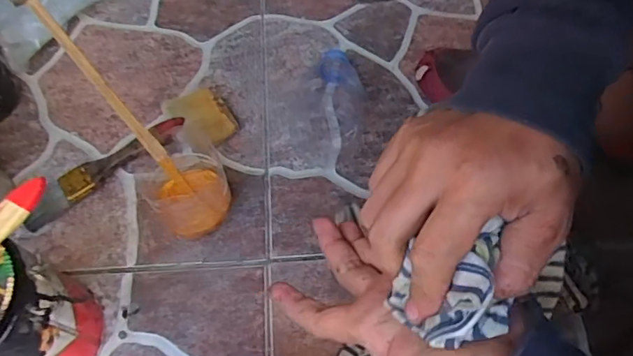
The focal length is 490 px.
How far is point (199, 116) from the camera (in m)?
0.497
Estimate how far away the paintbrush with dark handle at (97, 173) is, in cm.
47.9
